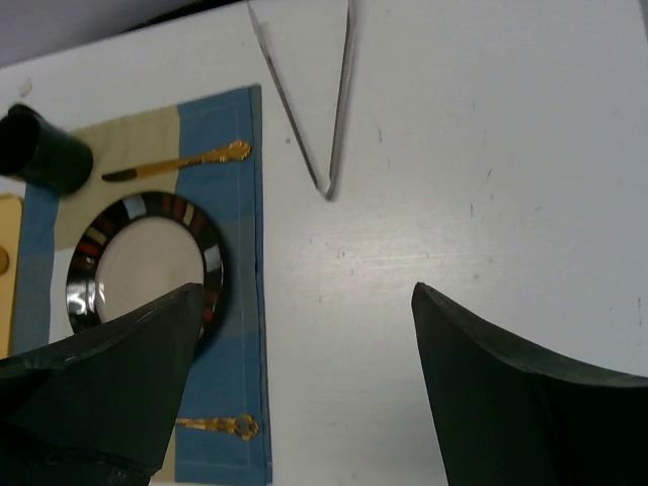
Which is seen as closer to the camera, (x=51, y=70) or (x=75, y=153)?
(x=75, y=153)

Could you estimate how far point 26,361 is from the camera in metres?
0.08

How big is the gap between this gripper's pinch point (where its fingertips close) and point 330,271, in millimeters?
289

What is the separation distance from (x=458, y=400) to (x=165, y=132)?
53.6 centimetres

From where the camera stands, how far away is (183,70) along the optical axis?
0.55 m

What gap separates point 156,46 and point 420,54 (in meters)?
0.38

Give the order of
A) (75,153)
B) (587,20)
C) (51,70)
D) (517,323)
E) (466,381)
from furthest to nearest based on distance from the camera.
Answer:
(51,70) → (75,153) → (587,20) → (517,323) → (466,381)

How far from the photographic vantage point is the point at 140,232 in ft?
1.65

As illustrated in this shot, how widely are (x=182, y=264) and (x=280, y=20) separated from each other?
0.34 metres

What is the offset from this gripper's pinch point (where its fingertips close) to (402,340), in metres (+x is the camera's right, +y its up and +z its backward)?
(0.086, -0.077, -0.255)

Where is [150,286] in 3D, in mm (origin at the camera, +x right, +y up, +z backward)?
(-215, -46, -488)

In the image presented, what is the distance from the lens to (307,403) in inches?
16.46

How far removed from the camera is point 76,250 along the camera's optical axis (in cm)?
50.6

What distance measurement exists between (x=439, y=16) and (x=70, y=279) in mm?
557

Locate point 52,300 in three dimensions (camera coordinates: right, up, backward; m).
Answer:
(-0.371, -0.070, -0.534)

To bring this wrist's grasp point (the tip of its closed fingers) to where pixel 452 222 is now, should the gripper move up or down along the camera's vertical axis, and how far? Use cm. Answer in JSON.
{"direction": "up", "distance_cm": 4.4}

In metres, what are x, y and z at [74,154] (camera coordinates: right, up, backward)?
(-0.335, 0.127, -0.526)

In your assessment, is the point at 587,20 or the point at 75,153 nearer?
the point at 587,20

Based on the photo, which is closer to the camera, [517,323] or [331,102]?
[517,323]

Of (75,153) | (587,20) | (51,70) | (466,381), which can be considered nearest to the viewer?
(466,381)

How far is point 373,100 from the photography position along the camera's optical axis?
1.515 ft

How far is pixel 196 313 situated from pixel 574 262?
367 mm

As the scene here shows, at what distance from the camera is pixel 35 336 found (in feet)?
1.74

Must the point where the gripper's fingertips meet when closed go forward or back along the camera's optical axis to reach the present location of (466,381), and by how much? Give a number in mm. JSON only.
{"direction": "back", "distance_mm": 53}

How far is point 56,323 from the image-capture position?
0.53 meters

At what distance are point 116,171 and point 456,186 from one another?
44.5 centimetres

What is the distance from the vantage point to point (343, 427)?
40.4 centimetres
